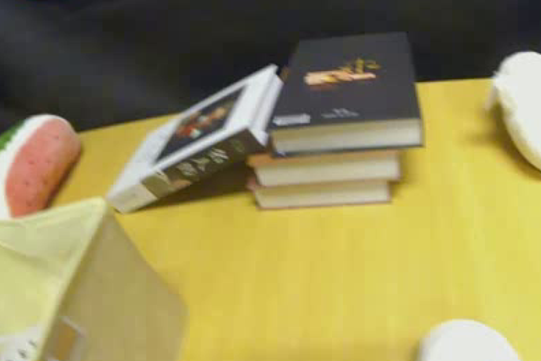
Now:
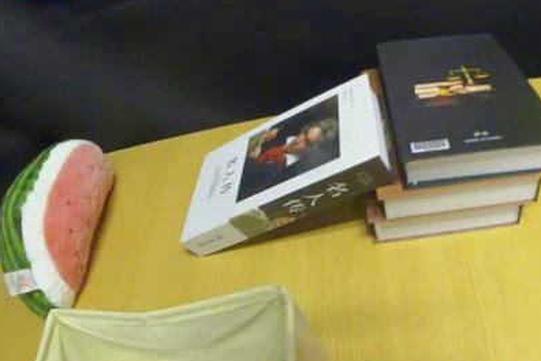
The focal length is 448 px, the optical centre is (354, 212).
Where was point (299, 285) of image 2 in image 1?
[185, 241]
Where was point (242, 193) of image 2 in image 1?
[156, 160]
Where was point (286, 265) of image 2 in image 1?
[182, 224]
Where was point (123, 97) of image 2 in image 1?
[102, 85]
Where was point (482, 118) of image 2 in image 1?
[353, 99]
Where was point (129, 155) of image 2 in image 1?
[98, 134]
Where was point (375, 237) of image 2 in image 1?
[258, 205]
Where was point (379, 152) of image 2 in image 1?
[251, 125]
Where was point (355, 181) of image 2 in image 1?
[232, 149]
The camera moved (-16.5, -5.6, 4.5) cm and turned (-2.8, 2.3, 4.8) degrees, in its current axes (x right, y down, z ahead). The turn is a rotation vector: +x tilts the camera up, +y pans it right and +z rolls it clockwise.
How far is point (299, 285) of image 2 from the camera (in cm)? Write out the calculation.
In image 1: (185, 241)
Lens distortion: too large to triangulate
Depth by eye ≈ 46.7 cm
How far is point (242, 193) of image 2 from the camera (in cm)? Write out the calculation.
In image 1: (156, 160)
Lens distortion: too large to triangulate
Depth by eye ≈ 48.9 cm
